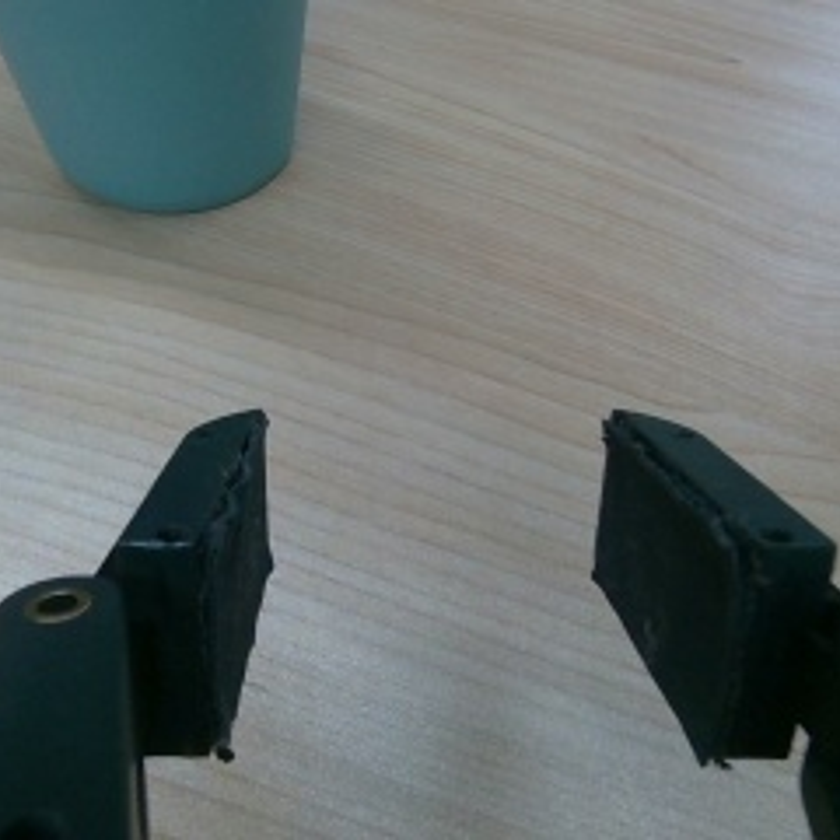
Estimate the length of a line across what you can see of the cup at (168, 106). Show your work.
Real size ≈ 6.4 cm
Edges: (29, 106), (295, 106)
Size in the image = 295 - 29 = 266 px
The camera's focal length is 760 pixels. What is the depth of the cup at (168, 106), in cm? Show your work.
Distance = focal length * real size / size in the image = 760 * 6.4 / 266 = 18.3 cm
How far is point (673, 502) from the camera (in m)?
0.08
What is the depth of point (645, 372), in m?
0.18
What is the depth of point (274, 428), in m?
0.17
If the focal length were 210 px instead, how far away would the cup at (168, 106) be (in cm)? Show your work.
Distance = focal length * real size / size in the image = 210 * 6.4 / 266 = 5.1 cm
